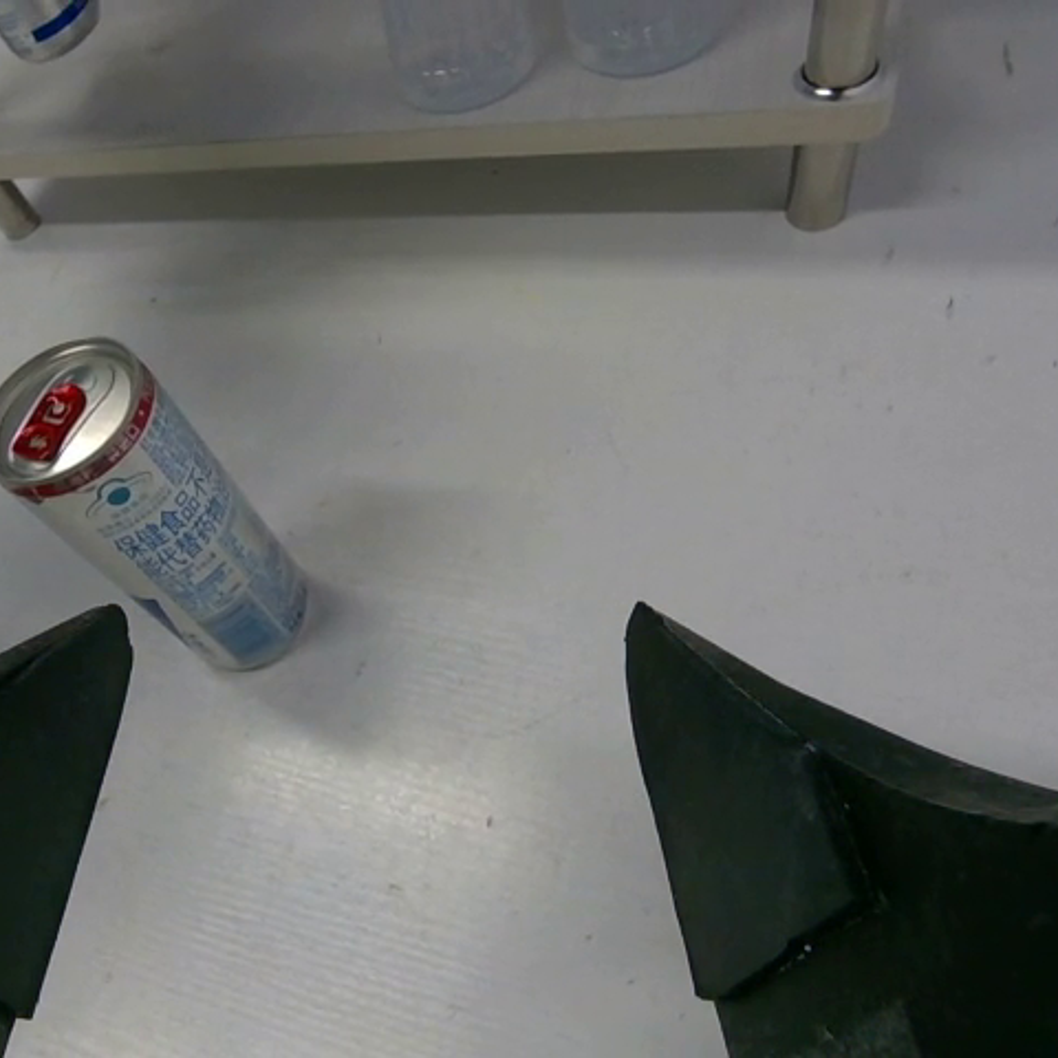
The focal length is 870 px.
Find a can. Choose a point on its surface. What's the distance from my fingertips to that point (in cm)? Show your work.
Where the fingertips would meet: pixel (373, 632), depth ≈ 14.9 cm
Can: pixel (84, 435), depth ≈ 23.6 cm
Ahead = object depth - fingertip depth = 23.6 - 14.9 = 8.7 cm
Right of the fingertips ≈ -8.2 cm
Down from the fingertips ≈ -4.3 cm
Straight-line distance = sqrt(ahead^2 + right^2 + down^2) = sqrt(8.7^2 + (-8.2)^2 + (-4.3)^2) = 12.7 cm
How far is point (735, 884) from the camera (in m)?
0.098
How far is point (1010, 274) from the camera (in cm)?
34.0
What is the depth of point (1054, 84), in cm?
38.6
